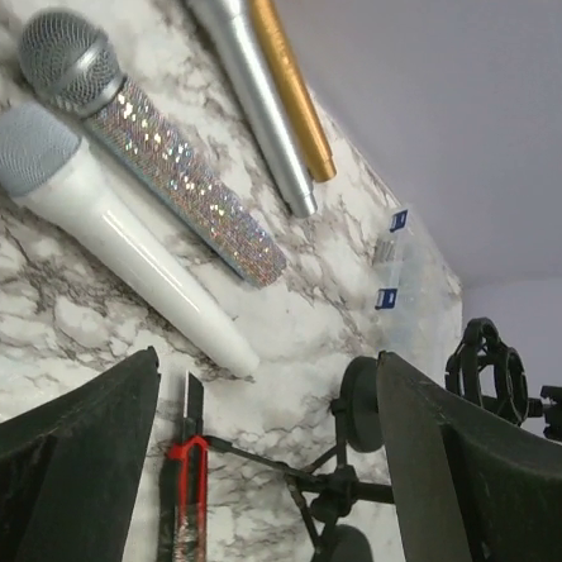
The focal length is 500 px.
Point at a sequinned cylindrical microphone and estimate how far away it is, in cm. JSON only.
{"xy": [70, 62], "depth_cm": 25.7}
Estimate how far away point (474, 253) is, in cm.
85.5
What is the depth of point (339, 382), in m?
0.537
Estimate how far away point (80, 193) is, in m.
0.256
